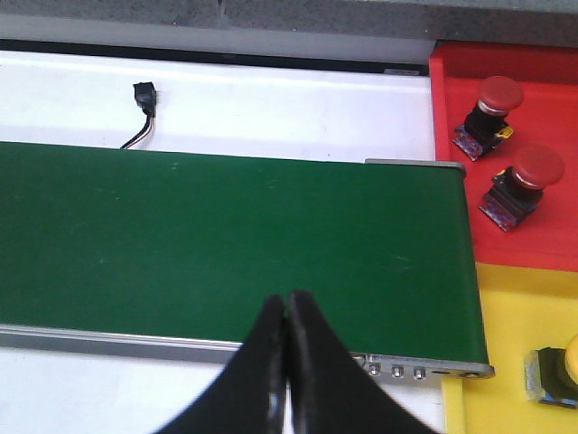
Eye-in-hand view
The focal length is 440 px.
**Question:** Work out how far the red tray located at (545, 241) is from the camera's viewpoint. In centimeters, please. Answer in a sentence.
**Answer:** Along the camera's viewing axis, the red tray located at (545, 241) is 39.4 cm out.

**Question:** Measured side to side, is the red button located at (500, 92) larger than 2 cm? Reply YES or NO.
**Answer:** YES

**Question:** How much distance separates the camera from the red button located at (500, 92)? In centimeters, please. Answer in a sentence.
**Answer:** The z-distance from the camera to the red button located at (500, 92) is 38.3 cm.

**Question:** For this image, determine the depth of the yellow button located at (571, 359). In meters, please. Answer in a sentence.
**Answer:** Seen from the camera, the yellow button located at (571, 359) lies at a depth of 0.278 m.

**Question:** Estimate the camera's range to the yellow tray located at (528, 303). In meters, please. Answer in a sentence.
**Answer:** The z-distance from the camera to the yellow tray located at (528, 303) is 0.367 m.

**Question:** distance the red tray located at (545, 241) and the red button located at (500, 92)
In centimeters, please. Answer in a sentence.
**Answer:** The actual distance between the red tray located at (545, 241) and the red button located at (500, 92) is close to 13.6 cm.

